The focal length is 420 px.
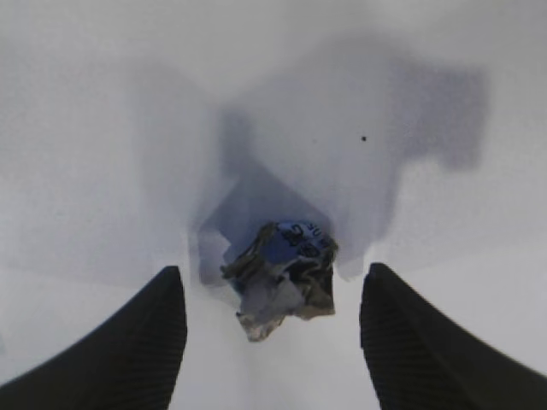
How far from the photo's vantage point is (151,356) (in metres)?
0.09

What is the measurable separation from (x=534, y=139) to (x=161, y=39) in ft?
0.35

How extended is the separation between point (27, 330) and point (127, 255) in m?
0.04

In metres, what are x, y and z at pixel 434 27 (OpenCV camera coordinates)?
(0.040, -0.041, 0.107)

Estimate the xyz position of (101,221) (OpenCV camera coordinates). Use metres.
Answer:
(-0.051, 0.010, 0.123)

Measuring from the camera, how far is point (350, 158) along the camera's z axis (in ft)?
0.39

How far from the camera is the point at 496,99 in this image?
11.5 cm

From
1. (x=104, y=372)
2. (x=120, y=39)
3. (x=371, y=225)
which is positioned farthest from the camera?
(x=371, y=225)

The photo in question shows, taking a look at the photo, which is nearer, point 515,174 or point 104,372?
point 104,372

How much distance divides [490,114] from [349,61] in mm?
42

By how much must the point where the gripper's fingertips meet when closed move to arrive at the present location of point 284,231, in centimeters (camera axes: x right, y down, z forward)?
(0.4, -1.3, 0.1)

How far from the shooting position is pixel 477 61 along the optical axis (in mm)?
111

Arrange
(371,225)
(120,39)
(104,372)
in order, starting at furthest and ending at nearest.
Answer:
(371,225)
(120,39)
(104,372)

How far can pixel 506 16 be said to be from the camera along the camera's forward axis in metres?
0.11

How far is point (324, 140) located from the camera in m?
0.12

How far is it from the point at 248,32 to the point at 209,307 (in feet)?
0.28

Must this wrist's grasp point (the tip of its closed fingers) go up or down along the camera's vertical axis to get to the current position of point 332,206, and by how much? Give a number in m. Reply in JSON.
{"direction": "up", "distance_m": 0.020}

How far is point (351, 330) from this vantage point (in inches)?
5.58

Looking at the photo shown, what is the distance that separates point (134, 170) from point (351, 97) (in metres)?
0.06

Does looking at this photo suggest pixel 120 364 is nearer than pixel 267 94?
Yes

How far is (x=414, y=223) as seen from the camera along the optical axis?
5.03 inches

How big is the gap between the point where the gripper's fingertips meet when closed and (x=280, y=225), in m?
0.01

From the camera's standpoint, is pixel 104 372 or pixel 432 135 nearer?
pixel 104 372

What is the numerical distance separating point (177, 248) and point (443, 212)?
0.266 feet

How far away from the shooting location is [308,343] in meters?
0.14

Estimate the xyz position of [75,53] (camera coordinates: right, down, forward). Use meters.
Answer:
(-0.050, -0.034, 0.106)

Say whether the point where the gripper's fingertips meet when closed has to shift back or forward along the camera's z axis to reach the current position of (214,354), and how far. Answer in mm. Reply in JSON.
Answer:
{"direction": "forward", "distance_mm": 22}
